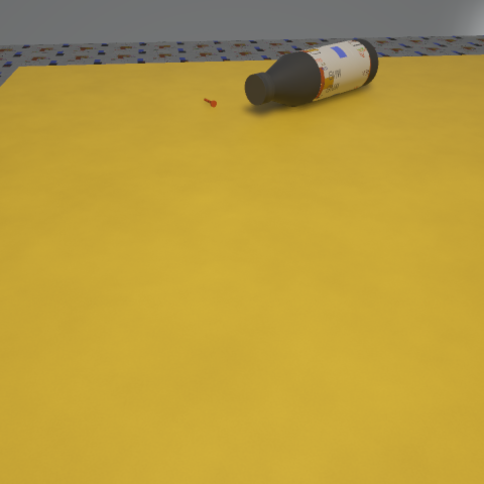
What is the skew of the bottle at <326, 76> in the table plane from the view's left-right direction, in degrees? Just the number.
43

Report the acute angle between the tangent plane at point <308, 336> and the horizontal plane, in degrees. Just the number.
0

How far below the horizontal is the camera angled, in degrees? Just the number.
33

